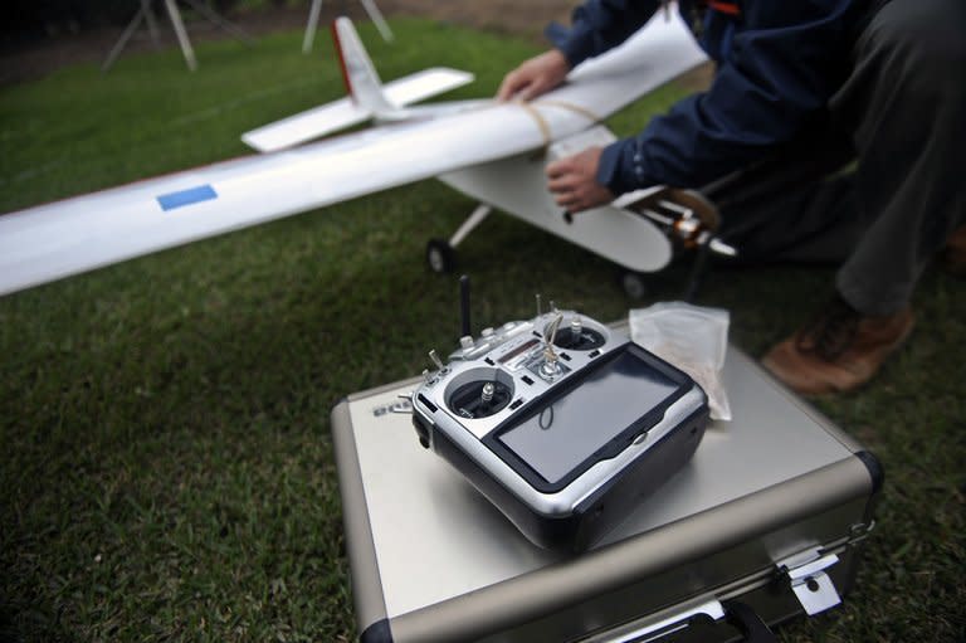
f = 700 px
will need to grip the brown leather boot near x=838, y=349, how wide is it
10.7 centimeters, roughly.

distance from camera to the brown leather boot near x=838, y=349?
Depth: 88.4 centimeters.

